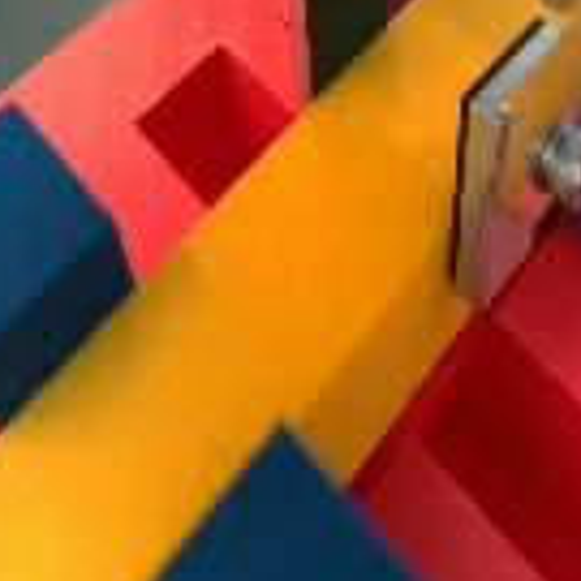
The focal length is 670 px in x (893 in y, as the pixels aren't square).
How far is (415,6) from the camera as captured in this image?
0.152 m

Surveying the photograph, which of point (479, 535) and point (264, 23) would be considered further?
point (264, 23)

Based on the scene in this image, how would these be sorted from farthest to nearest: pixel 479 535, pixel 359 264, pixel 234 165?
pixel 234 165 > pixel 479 535 > pixel 359 264

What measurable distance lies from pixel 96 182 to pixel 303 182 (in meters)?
0.081

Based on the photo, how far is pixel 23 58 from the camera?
0.924 ft

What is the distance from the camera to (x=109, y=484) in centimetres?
10.7

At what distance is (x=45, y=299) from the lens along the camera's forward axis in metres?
0.111

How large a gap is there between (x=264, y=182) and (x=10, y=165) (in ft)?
0.143

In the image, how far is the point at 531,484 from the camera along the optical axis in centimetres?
19.7

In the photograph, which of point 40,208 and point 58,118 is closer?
point 40,208

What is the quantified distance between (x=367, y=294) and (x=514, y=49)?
0.131ft

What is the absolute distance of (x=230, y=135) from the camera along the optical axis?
0.234m

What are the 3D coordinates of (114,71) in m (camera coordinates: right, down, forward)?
(-0.051, -0.048, 0.206)

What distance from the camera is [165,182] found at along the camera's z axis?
190 millimetres

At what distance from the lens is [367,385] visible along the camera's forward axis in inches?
4.93

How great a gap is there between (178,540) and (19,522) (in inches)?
0.96

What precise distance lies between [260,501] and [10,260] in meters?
0.049

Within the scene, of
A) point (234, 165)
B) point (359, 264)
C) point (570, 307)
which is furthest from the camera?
point (234, 165)

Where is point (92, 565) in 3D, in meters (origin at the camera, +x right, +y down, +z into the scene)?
(-0.029, 0.031, 0.102)

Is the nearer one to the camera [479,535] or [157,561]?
[157,561]

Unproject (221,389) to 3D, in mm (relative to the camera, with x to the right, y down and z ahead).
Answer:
(-11, 12, 112)

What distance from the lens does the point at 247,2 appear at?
21.6 centimetres
